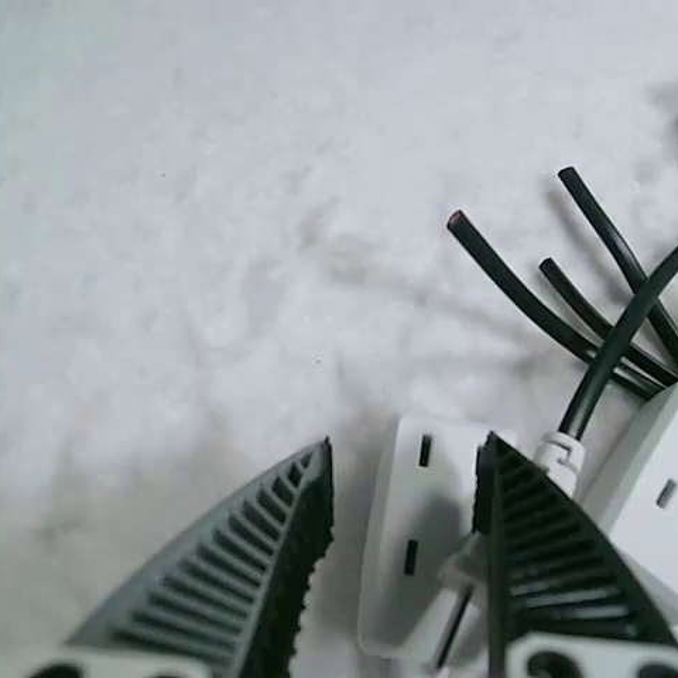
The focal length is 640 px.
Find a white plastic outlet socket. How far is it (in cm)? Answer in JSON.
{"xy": [420, 521], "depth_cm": 12.9}
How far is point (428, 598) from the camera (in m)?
0.124
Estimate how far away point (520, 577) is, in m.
0.092
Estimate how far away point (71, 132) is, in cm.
16.9
